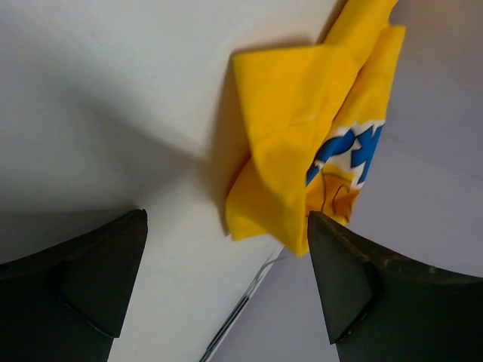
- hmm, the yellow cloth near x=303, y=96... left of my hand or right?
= right
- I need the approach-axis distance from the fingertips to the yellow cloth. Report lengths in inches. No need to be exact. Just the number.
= 3
